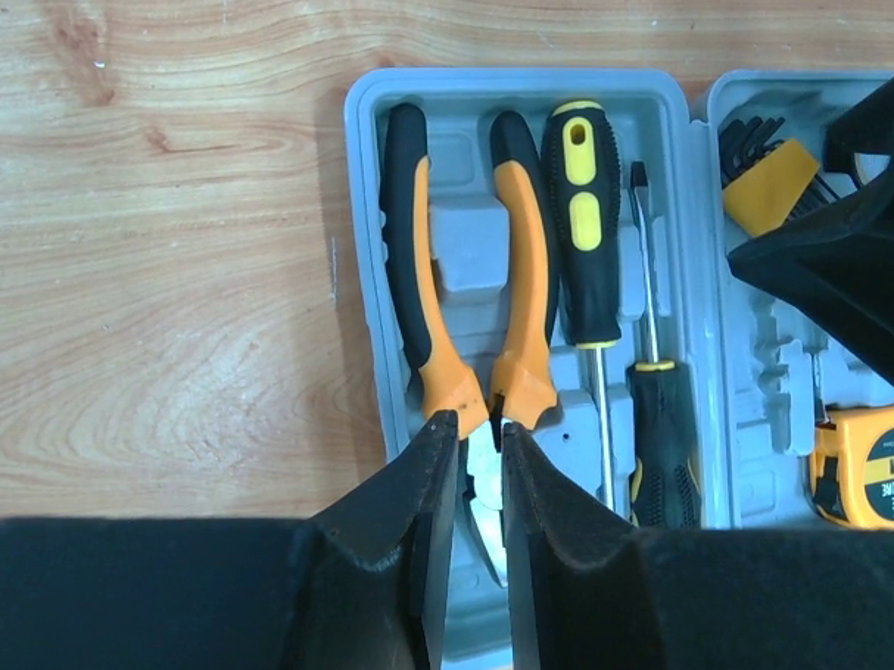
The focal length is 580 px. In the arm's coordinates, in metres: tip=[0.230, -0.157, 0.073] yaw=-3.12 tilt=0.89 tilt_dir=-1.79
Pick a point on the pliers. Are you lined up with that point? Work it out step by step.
Pliers: at (522, 396)
Spot straight below the gripper: (447, 414)
Error right in the picture: about 0.025 m
Error up in the picture: about 0.005 m
Picture right, in the arm's axes = (cos(yaw), sin(yaw)) = (cos(-3.12), sin(-3.12)) = (-1.000, -0.022)
Picture up, in the arm's axes = (-sin(yaw), cos(yaw)) = (0.022, -1.000)
Move = error right * picture right + error up * picture up = 0.025 * (-1.000, -0.022) + 0.005 * (0.022, -1.000) = (-0.025, -0.006) m
Target = tip + move = (0.230, -0.157) + (-0.025, -0.006) = (0.205, -0.163) m
Length of the move = sqrt((-0.025)^2 + (-0.006)^2) = 0.026 m
Lined up (within 0.02 m)? 0.026 >= 0.02, so no
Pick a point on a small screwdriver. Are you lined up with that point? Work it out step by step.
Small screwdriver: at (666, 496)
Spot straight below the gripper: (447, 414)
Error right in the picture: about 0.082 m
Error up in the picture: about -0.031 m
Picture right, in the arm's axes = (cos(yaw), sin(yaw)) = (cos(-3.12), sin(-3.12)) = (-1.000, -0.022)
Picture up, in the arm's axes = (-sin(yaw), cos(yaw)) = (0.022, -1.000)
Move = error right * picture right + error up * picture up = 0.082 * (-1.000, -0.022) + (-0.031) * (0.022, -1.000) = (-0.083, 0.029) m
Target = tip + move = (0.230, -0.157) + (-0.083, 0.029) = (0.147, -0.128) m
Length of the move = sqrt((-0.083)^2 + 0.029^2) = 0.088 m
Lined up (within 0.02 m)? 0.088 >= 0.02, so no
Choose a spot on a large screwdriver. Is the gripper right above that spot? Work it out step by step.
Large screwdriver: at (581, 153)
Spot straight below the gripper: (447, 414)
Error right in the picture: about 0.043 m
Error up in the picture: about 0.086 m
Picture right, in the arm's axes = (cos(yaw), sin(yaw)) = (cos(-3.12), sin(-3.12)) = (-1.000, -0.022)
Picture up, in the arm's axes = (-sin(yaw), cos(yaw)) = (0.022, -1.000)
Move = error right * picture right + error up * picture up = 0.043 * (-1.000, -0.022) + 0.086 * (0.022, -1.000) = (-0.041, -0.087) m
Target = tip + move = (0.230, -0.157) + (-0.041, -0.087) = (0.189, -0.244) m
Length of the move = sqrt((-0.041)^2 + (-0.087)^2) = 0.096 m
Lined up (within 0.02 m)? 0.096 >= 0.02, so no
